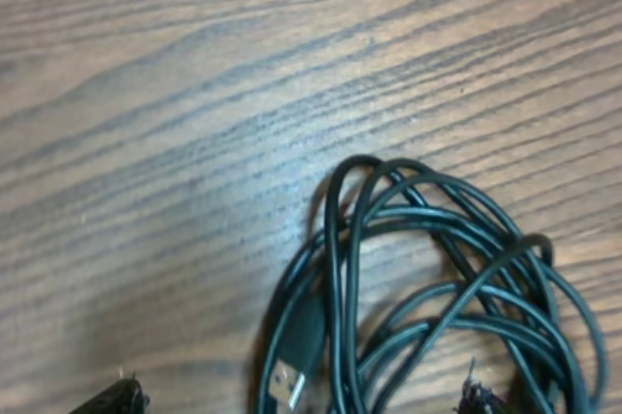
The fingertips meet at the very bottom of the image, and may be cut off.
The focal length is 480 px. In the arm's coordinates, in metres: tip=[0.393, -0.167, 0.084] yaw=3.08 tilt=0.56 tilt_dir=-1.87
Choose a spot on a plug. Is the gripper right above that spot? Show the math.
Plug: pixel (289, 375)
Going straight down, the gripper lands at: (275, 352)
Offset right in the image ≈ 0.005 m
Offset up in the image ≈ -0.009 m
Image right, in the arm's axes = (cos(yaw), sin(yaw)) = (cos(3.08), sin(3.08)) = (-0.998, 0.062)
Image up, in the arm's axes = (-sin(yaw), cos(yaw)) = (-0.062, -0.998)
Move = offset right × image right + offset up × image up = 0.005 × (-0.998, 0.062) + (-0.009) × (-0.062, -0.998) = (-0.004, 0.009) m
Target = tip + move = (0.393, -0.167) + (-0.004, 0.009) = (0.389, -0.158) m
Length of the move = √((-0.004)² + 0.009²) = 0.010 m
Lined up (within 0.02 m)? 0.010 < 0.02, so yes
